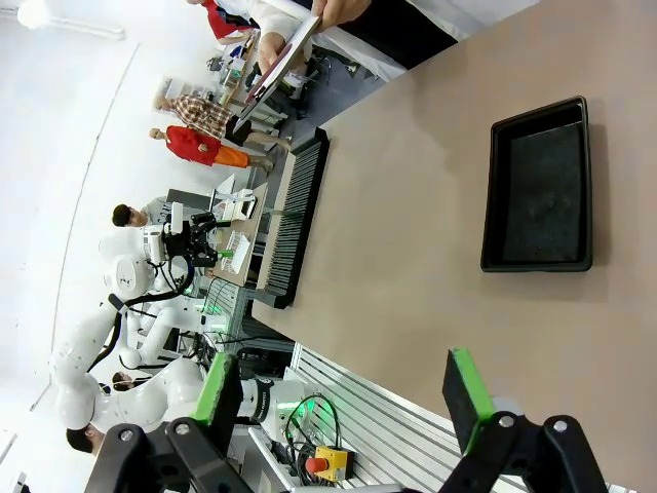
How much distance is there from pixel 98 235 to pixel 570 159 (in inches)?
203.41

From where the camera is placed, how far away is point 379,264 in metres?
0.630

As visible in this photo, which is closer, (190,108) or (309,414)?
(309,414)

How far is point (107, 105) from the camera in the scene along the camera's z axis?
4139 mm

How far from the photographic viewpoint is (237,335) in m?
2.061

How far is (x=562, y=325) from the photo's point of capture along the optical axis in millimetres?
316

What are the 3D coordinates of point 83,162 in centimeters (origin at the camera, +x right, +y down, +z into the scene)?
(-330.2, -122.0, 405.4)

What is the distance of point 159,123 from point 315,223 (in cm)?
470.2

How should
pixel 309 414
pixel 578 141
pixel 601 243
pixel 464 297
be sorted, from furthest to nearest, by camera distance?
pixel 309 414 → pixel 464 297 → pixel 578 141 → pixel 601 243

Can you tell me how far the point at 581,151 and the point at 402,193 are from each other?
12.98 inches

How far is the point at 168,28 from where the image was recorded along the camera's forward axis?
13.491 ft

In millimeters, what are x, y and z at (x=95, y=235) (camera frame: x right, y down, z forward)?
(-3133, -246, 4233)

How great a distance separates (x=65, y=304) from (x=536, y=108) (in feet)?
17.499

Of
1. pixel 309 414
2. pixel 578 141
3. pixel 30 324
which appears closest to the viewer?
pixel 578 141

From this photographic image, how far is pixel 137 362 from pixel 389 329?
179.7 cm

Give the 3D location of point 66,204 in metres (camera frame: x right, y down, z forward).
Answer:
(-3.500, -0.651, 3.974)

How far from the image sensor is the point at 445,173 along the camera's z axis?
53.3cm

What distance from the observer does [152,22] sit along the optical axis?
394.1 cm

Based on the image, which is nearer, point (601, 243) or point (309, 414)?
point (601, 243)

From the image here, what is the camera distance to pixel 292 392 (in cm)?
101.8

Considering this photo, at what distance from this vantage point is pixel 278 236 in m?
1.073

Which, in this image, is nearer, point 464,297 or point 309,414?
point 464,297

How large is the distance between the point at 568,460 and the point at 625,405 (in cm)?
27.0
